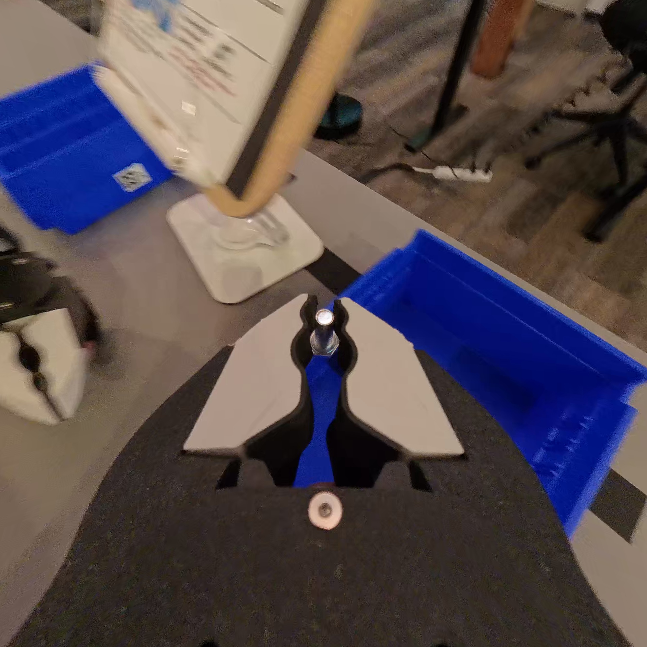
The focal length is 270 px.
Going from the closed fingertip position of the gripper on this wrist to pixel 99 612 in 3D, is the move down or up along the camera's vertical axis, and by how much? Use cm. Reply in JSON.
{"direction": "down", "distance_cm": 5.1}

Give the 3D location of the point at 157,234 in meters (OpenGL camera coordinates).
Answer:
(-0.257, 0.138, -0.420)

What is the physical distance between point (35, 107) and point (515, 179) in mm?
1884

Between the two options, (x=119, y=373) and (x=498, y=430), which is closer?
(x=498, y=430)

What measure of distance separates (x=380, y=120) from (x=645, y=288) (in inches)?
65.46

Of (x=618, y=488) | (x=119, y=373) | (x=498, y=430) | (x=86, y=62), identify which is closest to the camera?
(x=498, y=430)

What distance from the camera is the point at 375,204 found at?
17.00 inches

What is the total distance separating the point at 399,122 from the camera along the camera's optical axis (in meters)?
1.75

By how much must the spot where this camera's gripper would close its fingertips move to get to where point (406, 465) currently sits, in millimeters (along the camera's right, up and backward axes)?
(17, -42, 82)

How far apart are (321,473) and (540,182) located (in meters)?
1.91

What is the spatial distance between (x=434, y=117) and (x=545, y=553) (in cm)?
210.5

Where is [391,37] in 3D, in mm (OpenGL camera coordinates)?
(571, 2401, -2282)

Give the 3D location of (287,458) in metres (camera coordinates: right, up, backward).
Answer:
(-0.010, -0.037, -0.075)

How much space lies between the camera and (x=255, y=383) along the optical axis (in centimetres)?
7.9

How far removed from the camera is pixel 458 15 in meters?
2.42

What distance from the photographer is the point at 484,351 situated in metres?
0.31

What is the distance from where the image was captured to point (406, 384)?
80 millimetres

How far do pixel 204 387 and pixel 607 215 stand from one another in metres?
1.89

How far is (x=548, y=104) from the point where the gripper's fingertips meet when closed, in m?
2.61

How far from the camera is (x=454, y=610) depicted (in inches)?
1.53

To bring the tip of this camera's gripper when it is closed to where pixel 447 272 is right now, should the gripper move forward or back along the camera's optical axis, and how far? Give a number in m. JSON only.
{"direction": "forward", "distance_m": 0.133}

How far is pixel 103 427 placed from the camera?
296 millimetres

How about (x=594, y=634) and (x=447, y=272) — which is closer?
(x=594, y=634)

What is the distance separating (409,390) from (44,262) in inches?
12.88

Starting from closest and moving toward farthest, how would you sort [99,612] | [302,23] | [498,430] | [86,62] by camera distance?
[99,612]
[498,430]
[302,23]
[86,62]

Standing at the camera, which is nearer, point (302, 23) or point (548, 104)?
point (302, 23)

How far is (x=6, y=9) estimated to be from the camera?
3.264 feet
